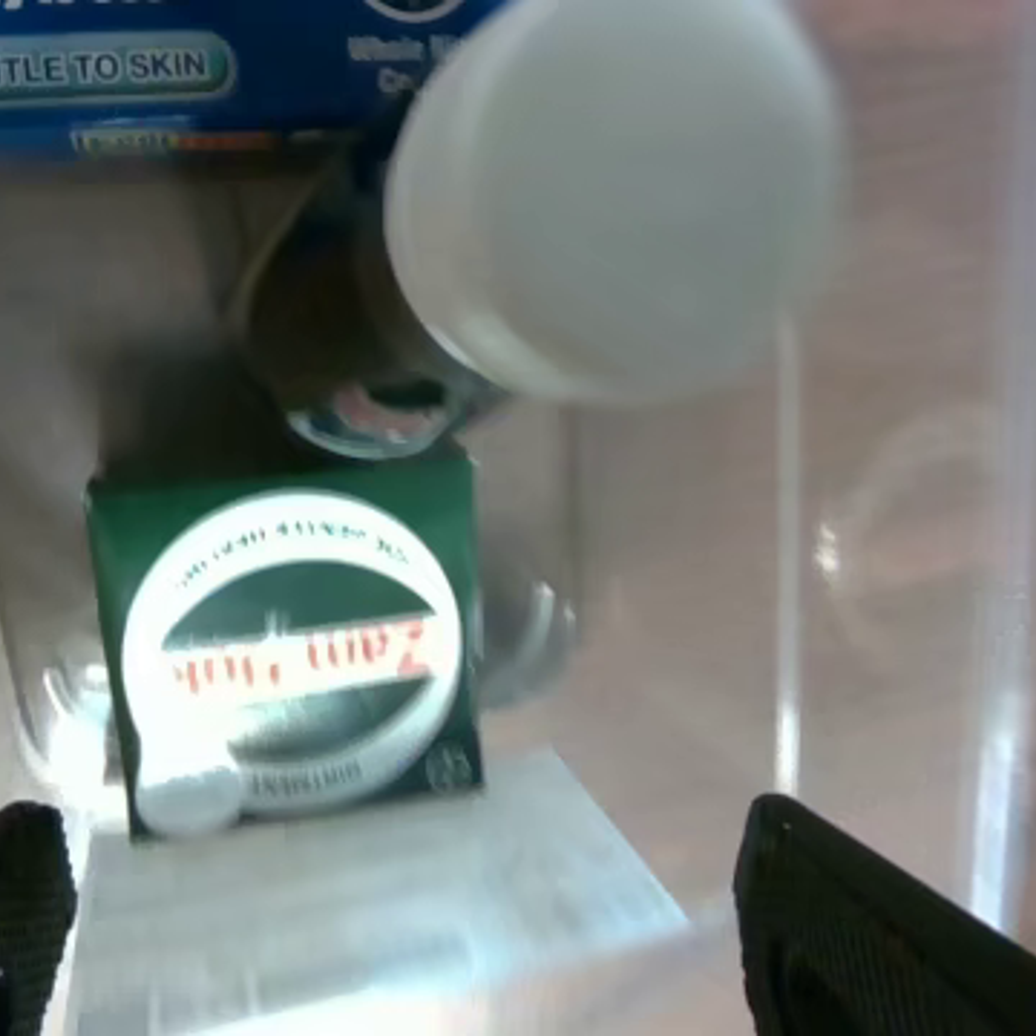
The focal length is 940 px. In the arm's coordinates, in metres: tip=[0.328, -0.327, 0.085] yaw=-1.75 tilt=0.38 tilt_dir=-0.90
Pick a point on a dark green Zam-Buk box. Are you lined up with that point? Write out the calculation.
Dark green Zam-Buk box: at (289, 585)
Where the gripper would land: (285, 669)
Gap right in the picture: about 0.000 m
Gap up in the picture: about 0.014 m
Picture right, in the arm's axes = (cos(yaw), sin(yaw)) = (cos(-1.75), sin(-1.75)) = (-0.178, -0.984)
Picture up, in the arm's axes = (-sin(yaw), cos(yaw)) = (0.984, -0.178)
Move = gap right * picture right + gap up * picture up = 0.000 * (-0.178, -0.984) + 0.014 * (0.984, -0.178) = (0.014, -0.002) m
Target = tip + move = (0.328, -0.327) + (0.014, -0.002) = (0.342, -0.329) m
Distance to move = sqrt(0.014^2 + (-0.002)^2) = 0.014 m
Lined up (within 0.02 m)? 0.014 < 0.02, so yes
